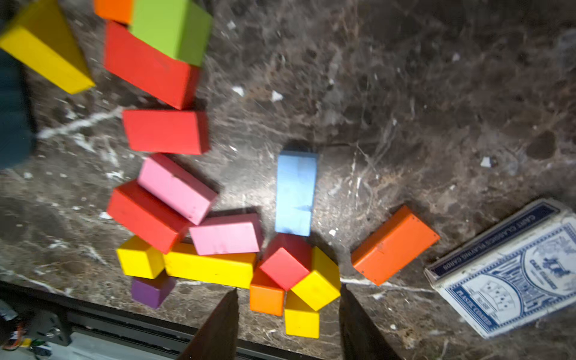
Must the pink block near (165, 179) travel right to line up horizontally with the gripper, which stays where it is? -> yes
Seen from the wrist camera, is moving the pink block near (165, 179) toward the long blue block near (297, 164) a move to the right or to the left? -> right
